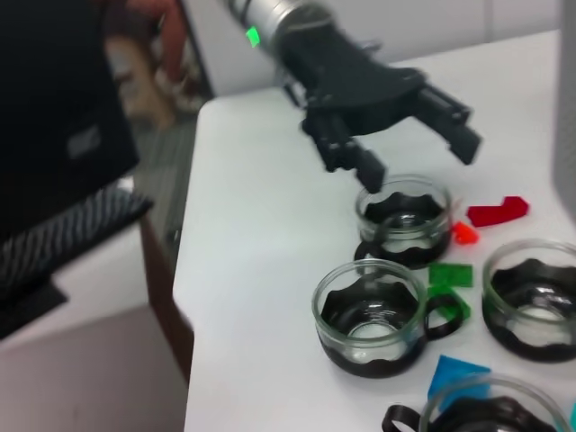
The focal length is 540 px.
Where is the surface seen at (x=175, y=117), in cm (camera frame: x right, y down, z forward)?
(-44.7, -37.8, 205.6)

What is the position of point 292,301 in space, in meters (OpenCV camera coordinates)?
(-0.001, 0.067, 0.435)

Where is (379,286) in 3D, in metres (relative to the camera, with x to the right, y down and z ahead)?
(0.062, 0.050, 0.396)

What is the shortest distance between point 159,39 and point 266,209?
1.511 meters

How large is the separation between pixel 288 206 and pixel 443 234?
168 millimetres

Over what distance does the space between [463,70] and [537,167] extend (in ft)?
0.743

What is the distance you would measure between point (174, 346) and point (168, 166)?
1.128m

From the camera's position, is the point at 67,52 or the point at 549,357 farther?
the point at 67,52

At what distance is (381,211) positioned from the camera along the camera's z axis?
0.470 metres

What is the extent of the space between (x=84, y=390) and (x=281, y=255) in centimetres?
53.5

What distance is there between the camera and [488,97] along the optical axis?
0.628 m

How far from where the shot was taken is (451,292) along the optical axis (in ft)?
1.326

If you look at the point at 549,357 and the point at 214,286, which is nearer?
the point at 549,357

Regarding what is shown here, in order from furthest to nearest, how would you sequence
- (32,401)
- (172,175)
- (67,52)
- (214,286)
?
1. (172,175)
2. (32,401)
3. (67,52)
4. (214,286)

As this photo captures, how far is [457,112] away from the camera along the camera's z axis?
1.310 feet

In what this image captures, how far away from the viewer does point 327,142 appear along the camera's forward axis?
1.269 feet

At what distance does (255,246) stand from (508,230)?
0.218 metres

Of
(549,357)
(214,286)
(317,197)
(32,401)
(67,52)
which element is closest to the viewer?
(549,357)

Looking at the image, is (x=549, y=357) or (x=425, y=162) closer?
(x=549, y=357)

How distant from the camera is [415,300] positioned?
0.376 meters

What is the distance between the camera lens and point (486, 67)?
27.14 inches

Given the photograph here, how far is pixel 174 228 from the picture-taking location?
1.633m

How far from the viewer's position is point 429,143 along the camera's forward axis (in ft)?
1.893
